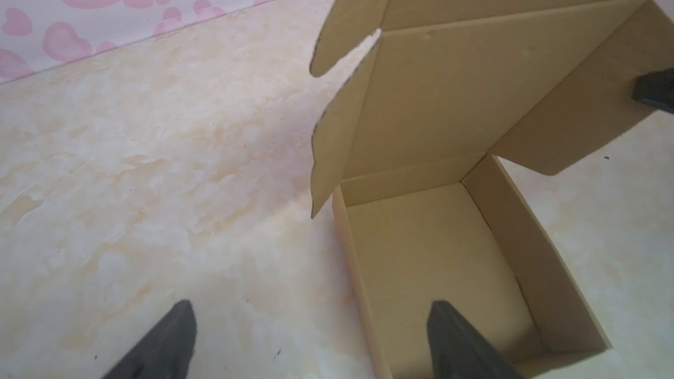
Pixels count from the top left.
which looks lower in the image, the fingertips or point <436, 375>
Point <436, 375>
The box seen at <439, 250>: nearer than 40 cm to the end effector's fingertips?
Yes
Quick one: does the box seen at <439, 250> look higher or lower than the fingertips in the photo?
Higher
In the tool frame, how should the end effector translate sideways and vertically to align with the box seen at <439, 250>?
12.3 cm right, 12.4 cm down
